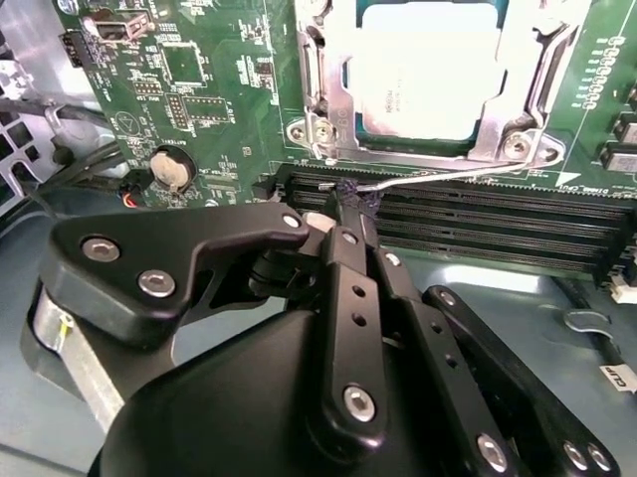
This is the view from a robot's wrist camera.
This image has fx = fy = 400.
Give me the range from the camera to the round coin battery near x=172, y=170. Give it in mm.
188 mm

Give me the range from the camera to the cpu cover near x=333, y=119. Give it in mm.
145 mm

Give me the range from the camera to the green motherboard near x=198, y=79. Give it in mm.
158 mm

Give me the range from the camera to the spot at pixel x=99, y=272. Give it in mm.
67 mm

Give me the range from the camera to the spot at pixel x=273, y=243. Give it in mm.
105 mm

